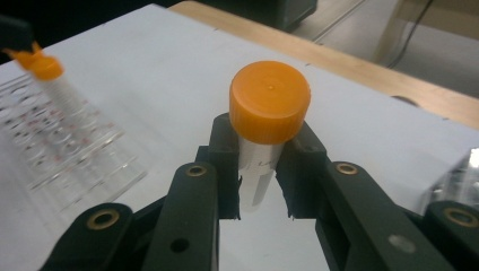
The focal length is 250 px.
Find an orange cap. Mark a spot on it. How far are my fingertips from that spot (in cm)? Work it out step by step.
Where the fingertips would meet: at (258, 149), depth: about 11.2 cm
Orange cap: at (45, 68), depth: about 19.3 cm
Forward = object depth - fingertip depth = 19.3 - 11.2 = 8.1 cm
Right of the fingertips: about -16.2 cm
Down from the fingertips: about -6.0 cm
Straight-line distance = sqrt(forward^2 + right^2 + down^2) = sqrt(8.1^2 + (-16.2)^2 + (-6.0)^2) = 19.1 cm
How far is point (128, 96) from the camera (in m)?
0.354
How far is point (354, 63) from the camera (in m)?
0.435
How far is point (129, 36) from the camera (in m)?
0.466
